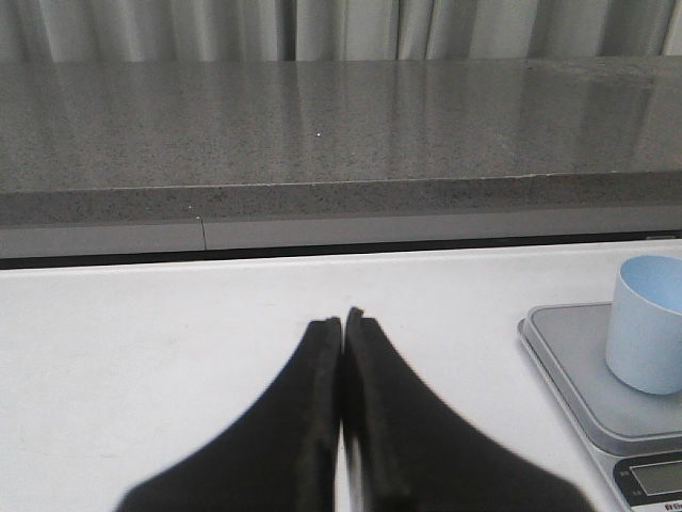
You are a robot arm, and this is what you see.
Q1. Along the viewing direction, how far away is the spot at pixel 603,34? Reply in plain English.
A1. Around 116.5 cm.

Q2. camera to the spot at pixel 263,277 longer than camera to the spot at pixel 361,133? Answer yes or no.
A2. no

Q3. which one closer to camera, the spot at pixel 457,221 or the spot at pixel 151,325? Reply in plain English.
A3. The spot at pixel 151,325 sits closer.

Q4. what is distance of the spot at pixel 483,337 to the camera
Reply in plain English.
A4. About 49.5 cm from the camera.

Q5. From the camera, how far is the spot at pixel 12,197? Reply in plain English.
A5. I'd estimate 54.9 cm.

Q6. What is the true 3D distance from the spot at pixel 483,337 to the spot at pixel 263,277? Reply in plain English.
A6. It's about 24.0 cm.

